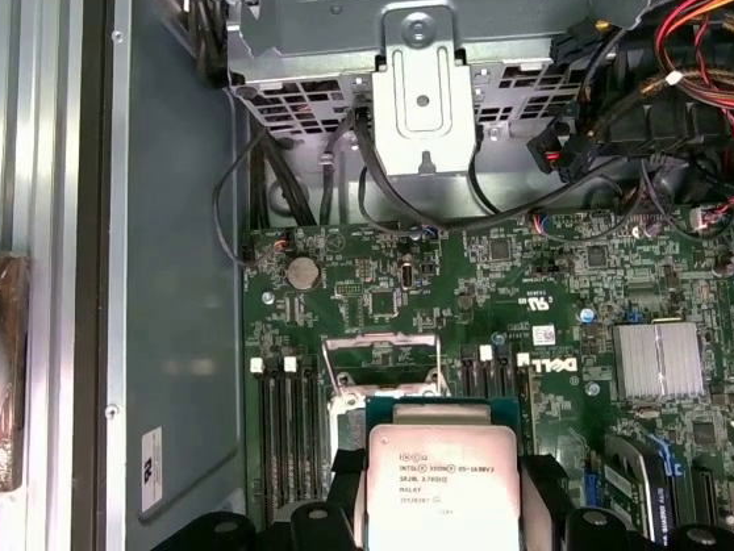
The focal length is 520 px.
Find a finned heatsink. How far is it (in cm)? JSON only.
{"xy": [658, 358], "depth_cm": 29.9}
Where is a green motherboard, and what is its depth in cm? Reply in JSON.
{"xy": [591, 303], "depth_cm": 31.5}
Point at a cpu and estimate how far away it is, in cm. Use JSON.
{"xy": [442, 481], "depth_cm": 14.1}
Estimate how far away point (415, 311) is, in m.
0.321
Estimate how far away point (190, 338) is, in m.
0.254
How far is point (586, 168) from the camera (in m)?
0.241
